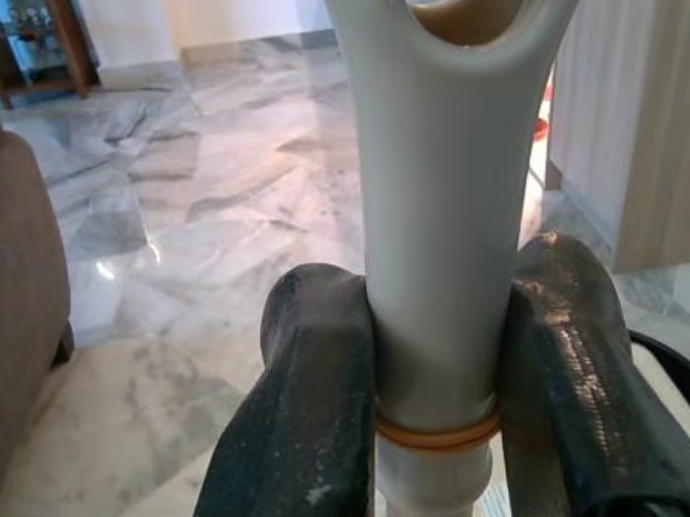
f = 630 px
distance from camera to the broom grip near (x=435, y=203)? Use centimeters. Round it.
7
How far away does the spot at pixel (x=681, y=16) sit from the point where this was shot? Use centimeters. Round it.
98
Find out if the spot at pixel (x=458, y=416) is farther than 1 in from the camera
yep
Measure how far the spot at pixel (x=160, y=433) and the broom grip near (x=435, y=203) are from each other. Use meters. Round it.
1.12
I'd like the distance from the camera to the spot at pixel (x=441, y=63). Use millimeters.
61
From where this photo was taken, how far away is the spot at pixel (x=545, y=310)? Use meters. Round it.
0.08
